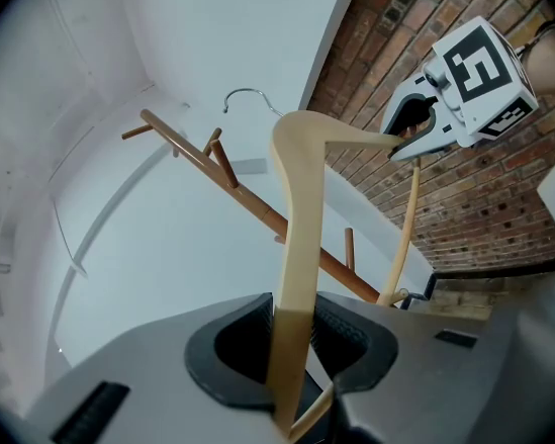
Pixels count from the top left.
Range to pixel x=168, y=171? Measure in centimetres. About 80.8 cm.
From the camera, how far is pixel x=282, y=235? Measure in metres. About 0.269 m.
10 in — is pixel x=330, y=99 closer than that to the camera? No.
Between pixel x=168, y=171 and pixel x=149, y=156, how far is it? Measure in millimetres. About 183 mm.
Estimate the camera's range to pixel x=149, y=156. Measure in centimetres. About 76.7 cm.
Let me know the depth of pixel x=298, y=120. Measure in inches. About 5.2 in.
